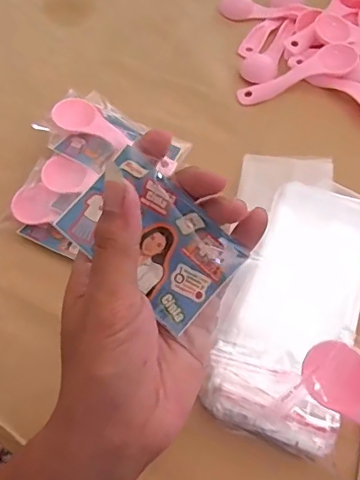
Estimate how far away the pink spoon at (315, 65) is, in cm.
44.4
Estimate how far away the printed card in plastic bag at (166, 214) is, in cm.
26.2
